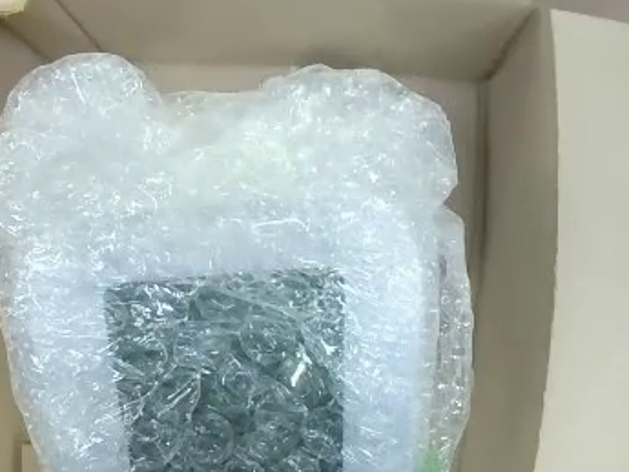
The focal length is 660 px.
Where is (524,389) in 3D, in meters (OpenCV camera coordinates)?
(0.095, 0.065, 0.279)

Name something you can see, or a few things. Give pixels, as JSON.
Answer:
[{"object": "wrapped clock", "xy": [226, 456]}]

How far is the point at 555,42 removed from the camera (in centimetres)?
26.1

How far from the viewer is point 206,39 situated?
30.7 centimetres

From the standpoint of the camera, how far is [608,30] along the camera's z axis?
0.264 meters

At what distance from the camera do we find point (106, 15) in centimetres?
28.0

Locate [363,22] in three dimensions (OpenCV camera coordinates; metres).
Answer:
(0.025, -0.097, 0.291)

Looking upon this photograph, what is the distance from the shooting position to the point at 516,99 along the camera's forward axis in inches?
11.78

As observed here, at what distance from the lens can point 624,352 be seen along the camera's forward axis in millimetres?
261

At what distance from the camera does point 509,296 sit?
303 millimetres

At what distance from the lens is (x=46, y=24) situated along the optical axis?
282 millimetres
